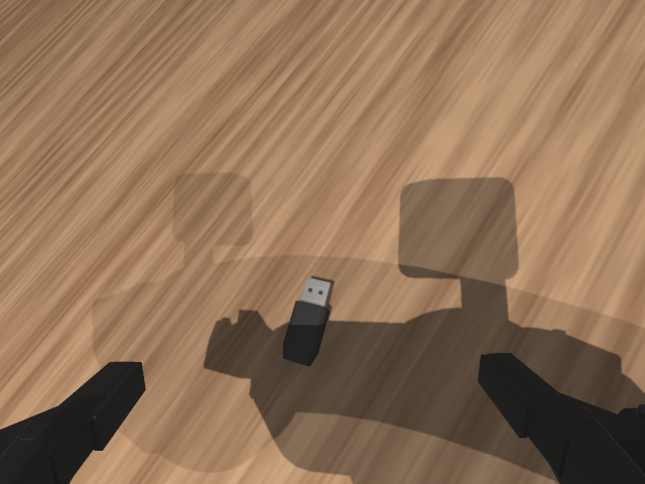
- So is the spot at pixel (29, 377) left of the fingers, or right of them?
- left
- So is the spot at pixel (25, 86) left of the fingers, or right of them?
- left
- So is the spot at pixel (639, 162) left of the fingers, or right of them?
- right
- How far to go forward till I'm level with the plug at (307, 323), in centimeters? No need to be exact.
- ~5 centimeters
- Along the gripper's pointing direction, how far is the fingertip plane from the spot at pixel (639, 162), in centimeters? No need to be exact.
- ~7 centimeters
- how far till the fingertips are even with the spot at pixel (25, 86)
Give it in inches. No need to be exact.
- ~9 inches
